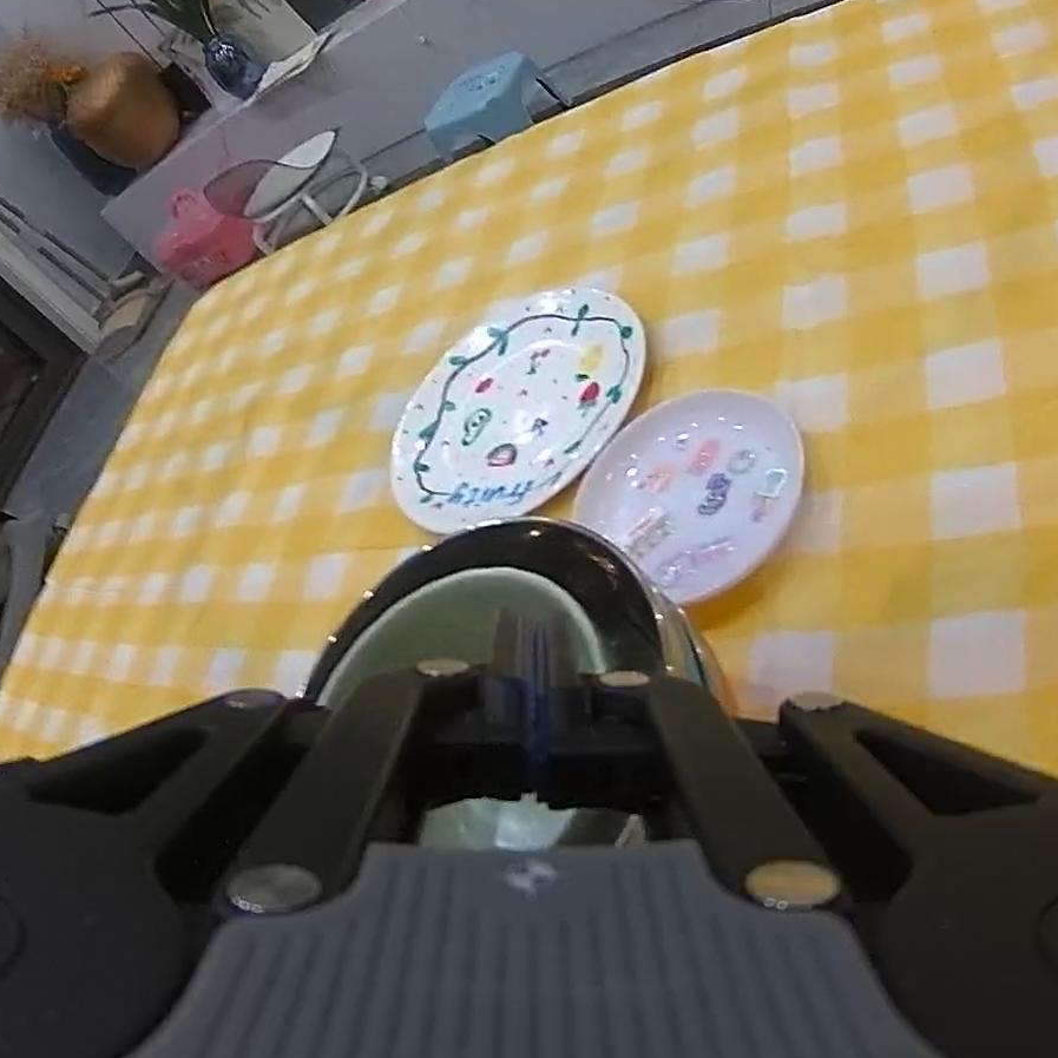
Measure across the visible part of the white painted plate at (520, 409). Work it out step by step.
Real size ≈ 15.2 cm
Opposite edges: (408, 518), (624, 302)
Size in the image = √((624 − 408)² + (518 − 302)²) = 305 px
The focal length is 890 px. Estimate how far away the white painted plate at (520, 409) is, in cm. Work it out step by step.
Depth = focal length × real size / size in the image = 890 × 15.2 / 305 = 44.4 cm
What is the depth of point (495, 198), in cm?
62.7
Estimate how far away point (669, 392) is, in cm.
39.7
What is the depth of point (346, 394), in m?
0.571
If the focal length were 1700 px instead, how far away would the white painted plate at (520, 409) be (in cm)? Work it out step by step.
Depth = focal length × real size / size in the image = 1700 × 15.2 / 305 = 84.7 cm
